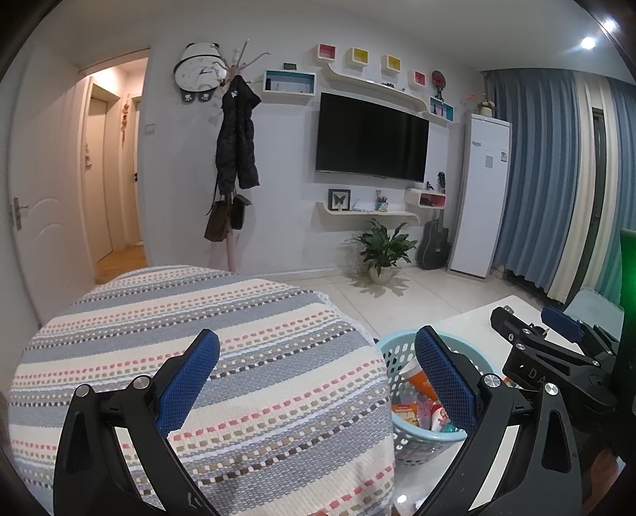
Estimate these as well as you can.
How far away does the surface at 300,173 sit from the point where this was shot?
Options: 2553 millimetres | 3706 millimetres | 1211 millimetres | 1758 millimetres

1758 millimetres

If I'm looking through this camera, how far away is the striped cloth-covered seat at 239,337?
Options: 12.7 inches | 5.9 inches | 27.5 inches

12.7 inches

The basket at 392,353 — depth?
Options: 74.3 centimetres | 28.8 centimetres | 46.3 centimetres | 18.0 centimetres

46.3 centimetres

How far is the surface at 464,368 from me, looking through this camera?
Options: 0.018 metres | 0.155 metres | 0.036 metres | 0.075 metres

0.075 metres

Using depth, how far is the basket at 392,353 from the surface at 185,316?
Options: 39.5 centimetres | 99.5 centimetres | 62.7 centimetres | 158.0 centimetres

39.5 centimetres

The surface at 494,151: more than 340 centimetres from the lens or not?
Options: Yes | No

No

